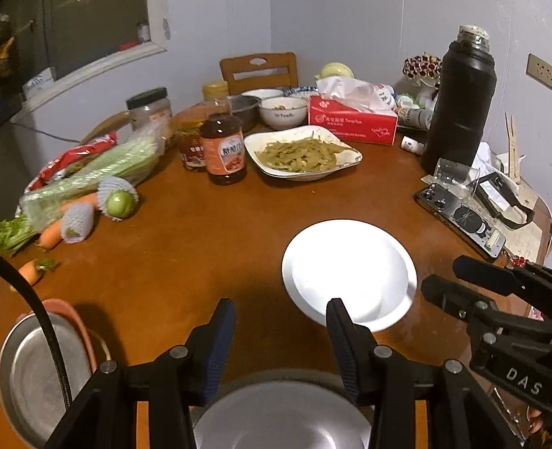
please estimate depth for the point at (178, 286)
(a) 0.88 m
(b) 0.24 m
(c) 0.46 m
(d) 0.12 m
(b)
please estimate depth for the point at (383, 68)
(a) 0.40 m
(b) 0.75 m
(b)
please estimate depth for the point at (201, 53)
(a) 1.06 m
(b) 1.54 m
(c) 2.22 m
(a)
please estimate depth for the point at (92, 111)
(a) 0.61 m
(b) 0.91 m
(b)
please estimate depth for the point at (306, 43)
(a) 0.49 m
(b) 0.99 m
(b)
